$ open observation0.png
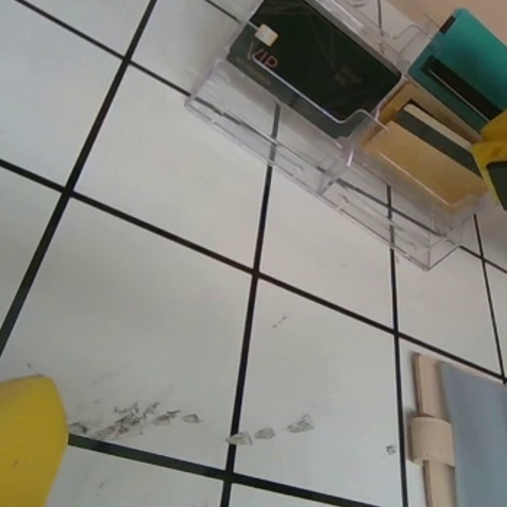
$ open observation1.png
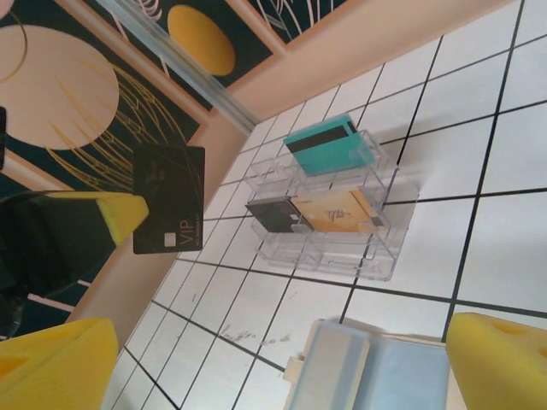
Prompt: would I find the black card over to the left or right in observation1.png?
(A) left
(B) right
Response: A

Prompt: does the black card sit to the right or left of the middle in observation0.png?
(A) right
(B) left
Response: A

